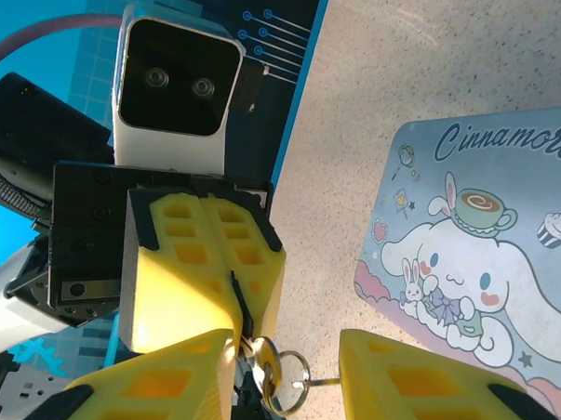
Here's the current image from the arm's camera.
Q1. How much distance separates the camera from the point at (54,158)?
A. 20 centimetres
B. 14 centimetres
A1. A

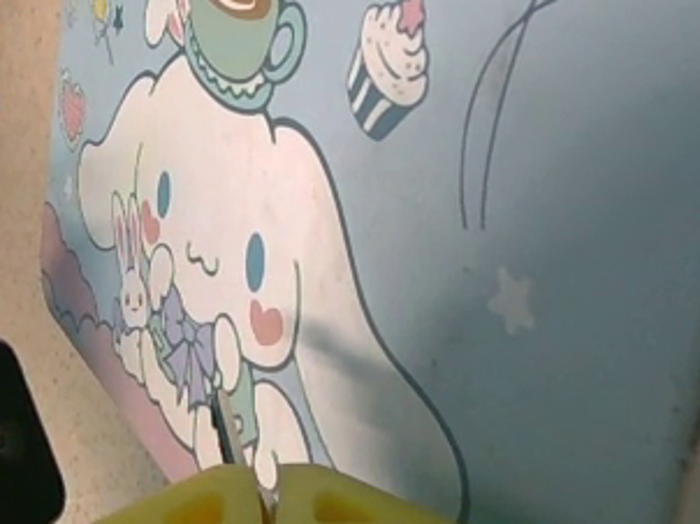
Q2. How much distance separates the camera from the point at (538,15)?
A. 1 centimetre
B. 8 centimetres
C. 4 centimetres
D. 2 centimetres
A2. B

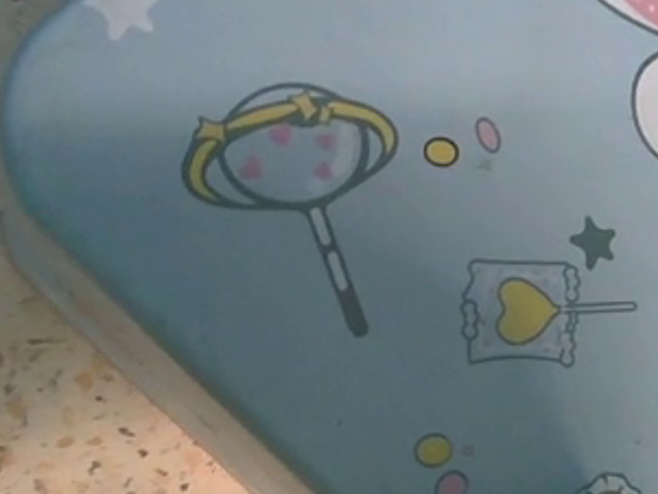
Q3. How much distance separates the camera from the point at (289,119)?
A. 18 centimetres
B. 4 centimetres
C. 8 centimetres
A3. C

